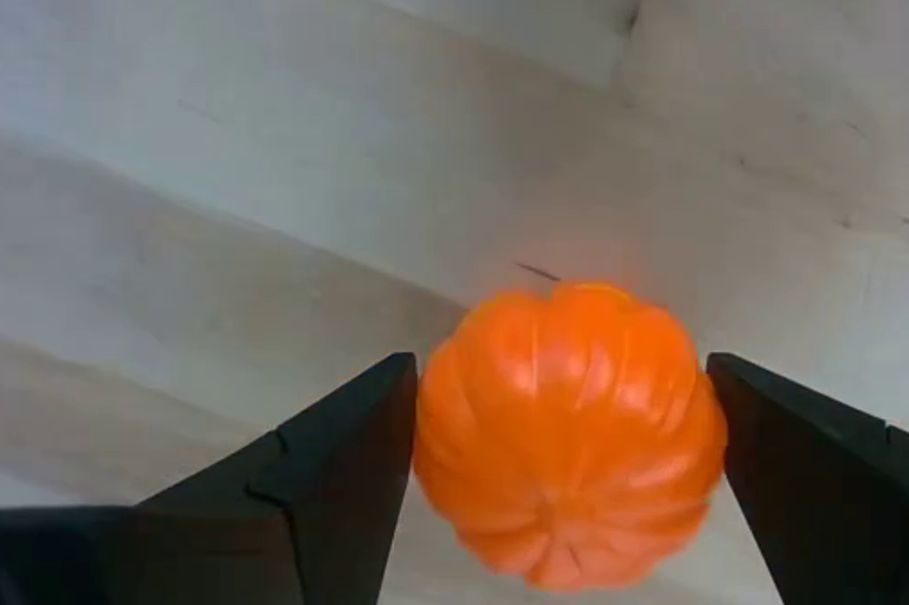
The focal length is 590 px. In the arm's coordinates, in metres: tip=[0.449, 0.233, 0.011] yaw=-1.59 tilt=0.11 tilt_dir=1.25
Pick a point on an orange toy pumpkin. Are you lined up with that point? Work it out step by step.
Orange toy pumpkin: at (570, 428)
Going straight down, the gripper lands at: (578, 379)
Gap right in the image ≈ -0.001 m
Gap up in the image ≈ 0.004 m
Image right, in the arm's axes = (cos(yaw), sin(yaw)) = (cos(-1.59), sin(-1.59)) = (-0.019, -1.000)
Image up, in the arm's axes = (-sin(yaw), cos(yaw)) = (1.000, -0.019)
Move = gap right * image right + gap up * image up = -0.001 * (-0.019, -1.000) + 0.004 * (1.000, -0.019) = (0.004, 0.001) m
New position = tip + move = (0.449, 0.233) + (0.004, 0.001) = (0.453, 0.234) m
Distance to move = sqrt(0.004^2 + 0.001^2) = 0.004 m
Lined up (within 0.02 m)? 0.004 < 0.02, so yes
